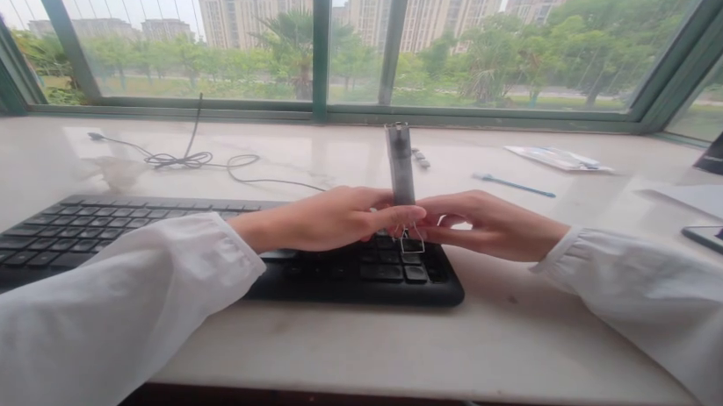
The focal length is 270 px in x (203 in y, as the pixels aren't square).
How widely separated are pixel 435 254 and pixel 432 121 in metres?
0.684

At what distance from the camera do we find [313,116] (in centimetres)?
74.4

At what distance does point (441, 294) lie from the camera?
0.240m

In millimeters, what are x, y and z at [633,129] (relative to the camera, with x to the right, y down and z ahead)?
(802, -296, 862)

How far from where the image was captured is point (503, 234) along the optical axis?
0.791 ft

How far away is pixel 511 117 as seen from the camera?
32.62 inches

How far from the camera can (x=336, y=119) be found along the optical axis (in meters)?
0.752

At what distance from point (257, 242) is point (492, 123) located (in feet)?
2.916

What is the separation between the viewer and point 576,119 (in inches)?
33.24

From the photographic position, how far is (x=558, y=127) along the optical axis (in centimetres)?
85.7

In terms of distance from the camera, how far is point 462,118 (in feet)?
2.710

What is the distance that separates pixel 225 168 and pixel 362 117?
49.1 centimetres

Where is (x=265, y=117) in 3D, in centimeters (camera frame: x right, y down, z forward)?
(-29.5, -34.5, 76.5)

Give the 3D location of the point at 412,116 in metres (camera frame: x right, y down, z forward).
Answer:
(0.153, -0.348, 0.802)

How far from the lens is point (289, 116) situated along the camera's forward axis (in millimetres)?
769

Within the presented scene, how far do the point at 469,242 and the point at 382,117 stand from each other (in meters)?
0.660
